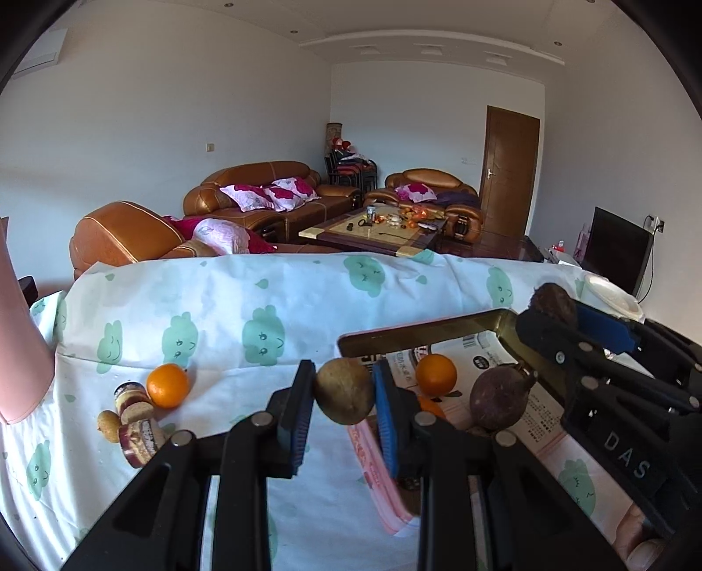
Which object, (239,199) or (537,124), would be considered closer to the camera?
(239,199)

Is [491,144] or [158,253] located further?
[491,144]

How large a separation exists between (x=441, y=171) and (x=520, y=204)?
4.713 ft

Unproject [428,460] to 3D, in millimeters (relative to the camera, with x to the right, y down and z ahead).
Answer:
(24, 45, 63)

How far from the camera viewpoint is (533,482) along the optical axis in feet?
0.149

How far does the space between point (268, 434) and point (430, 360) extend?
165 millimetres

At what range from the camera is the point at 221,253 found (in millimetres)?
1136

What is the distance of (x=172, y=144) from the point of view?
1771mm

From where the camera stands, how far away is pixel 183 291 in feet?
0.850

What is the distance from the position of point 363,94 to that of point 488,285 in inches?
184.52

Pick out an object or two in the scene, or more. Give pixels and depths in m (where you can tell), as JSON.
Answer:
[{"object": "tin tray", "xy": [421, 331], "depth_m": 0.236}, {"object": "small tan-brown fruit", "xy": [345, 390], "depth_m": 0.102}, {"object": "cloud-print cloth", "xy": [220, 308], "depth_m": 0.259}, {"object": "small tan fruit", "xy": [108, 425]}, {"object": "orange", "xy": [435, 375], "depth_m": 0.199}]

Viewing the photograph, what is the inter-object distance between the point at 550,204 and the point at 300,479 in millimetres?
4246

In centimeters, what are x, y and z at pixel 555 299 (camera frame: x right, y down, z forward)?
(11.1, -0.1, 10.9)

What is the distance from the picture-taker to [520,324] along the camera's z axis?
4.68 inches

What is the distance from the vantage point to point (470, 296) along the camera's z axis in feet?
0.958

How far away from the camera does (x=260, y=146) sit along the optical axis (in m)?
2.797

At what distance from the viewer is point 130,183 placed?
154.0 centimetres
